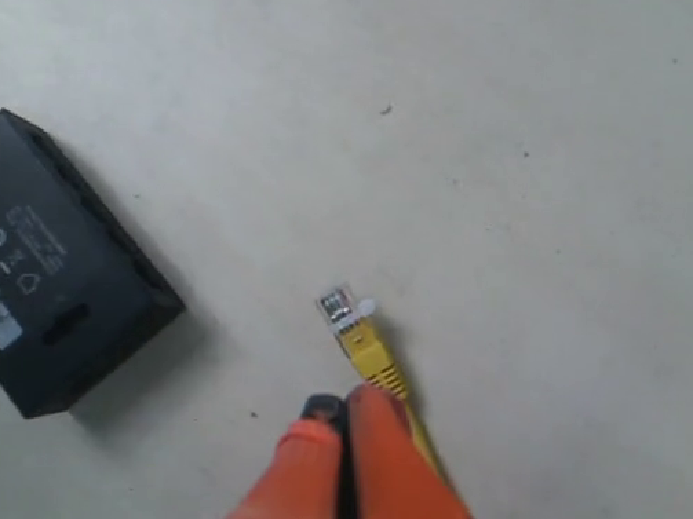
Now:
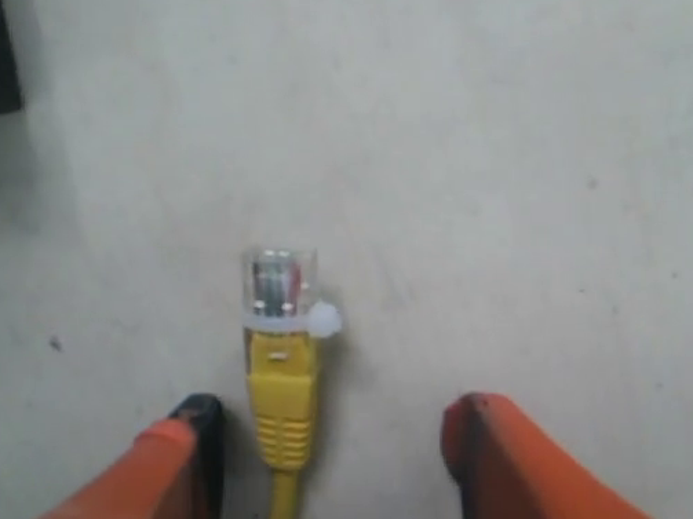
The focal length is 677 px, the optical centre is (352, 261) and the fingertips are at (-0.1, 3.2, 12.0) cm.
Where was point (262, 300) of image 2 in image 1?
[333, 314]
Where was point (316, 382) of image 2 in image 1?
[386, 348]
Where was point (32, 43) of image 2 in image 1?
[176, 276]
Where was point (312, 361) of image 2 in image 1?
[375, 333]
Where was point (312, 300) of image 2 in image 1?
[357, 301]
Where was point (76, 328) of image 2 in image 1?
[260, 400]
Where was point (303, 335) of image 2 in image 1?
[362, 320]
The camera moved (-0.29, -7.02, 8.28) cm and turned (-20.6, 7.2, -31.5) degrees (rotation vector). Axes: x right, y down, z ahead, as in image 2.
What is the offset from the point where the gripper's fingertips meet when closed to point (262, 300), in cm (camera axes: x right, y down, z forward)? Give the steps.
In image 1: (333, 314)
Lens distortion: small
Without the rotation = (333, 314) rotated by (20.6, -7.2, 31.5) degrees = (290, 34)
Disparity in y = 34 - 300 = -266 px
Pixels from centre = 34 - 261 = -227 px
Depth = (focal length * move down - pixels from centre * move ahead) / disparity = (677 * (-7.02) - (-227) * 8.28) / (-266) = (-4752.54 - (-1879.56)) / (-266) = -2872.98 / (-266) = 10.8 cm
Right of the camera = (x - centre x) * depth / focal length = (262 - 352) * 10.8 / 677 = -1.4 cm
Down from the camera = (y - centre y) * depth / focal length = (300 - 261) * 10.8 / 677 = 0.6 cm
Offset = (right, down, depth) - fingertips = (-1.4, 0.6, 10.8) - (-0.1, 3.2, 12.0) = (-1.3, -2.6, -1.2) cm
Is that point where the fingertips would close? no
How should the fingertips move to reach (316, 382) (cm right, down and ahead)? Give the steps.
In image 1: (386, 348)
Lens distortion: small
Without the rotation = (386, 348) rotated by (20.6, -7.2, 31.5) degrees = (319, 95)
Disparity in y = 95 - 382 = -287 px
Pixels from centre = 95 - 261 = -166 px
Depth = (focal length * move down - pixels from centre * move ahead) / disparity = (677 * (-7.02) - (-166) * 8.28) / (-287) = (-4752.54 - (-1374.48)) / (-287) = -3378.06 / (-287) = 11.8 cm
Right of the camera = (x - centre x) * depth / focal length = (316 - 352) * 11.8 / 677 = -0.6 cm
Down from the camera = (y - centre y) * depth / focal length = (382 - 261) * 11.8 / 677 = 2.1 cm
Offset = (right, down, depth) - fingertips = (-0.6, 2.1, 11.8) - (-0.1, 3.2, 12.0) = (-0.5, -1.1, -0.2) cm
Is that point where the fingertips would close? maybe
